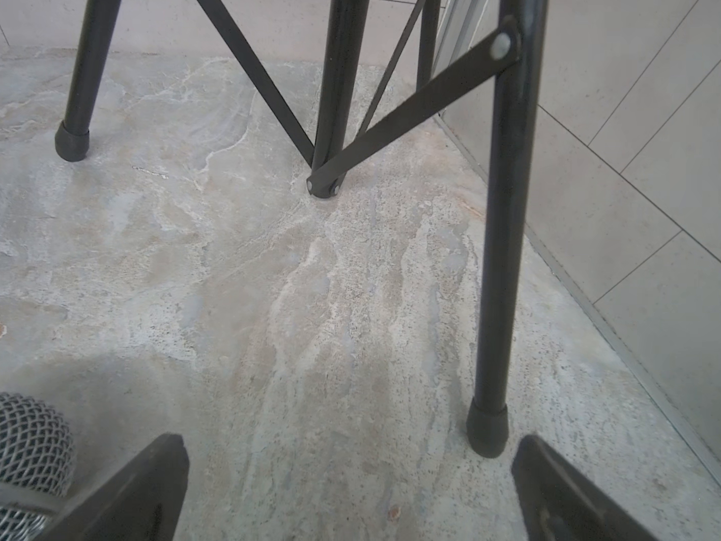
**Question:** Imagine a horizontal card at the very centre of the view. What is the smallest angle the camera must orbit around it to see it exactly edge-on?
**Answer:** 49°

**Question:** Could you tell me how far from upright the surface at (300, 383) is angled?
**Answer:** 90°

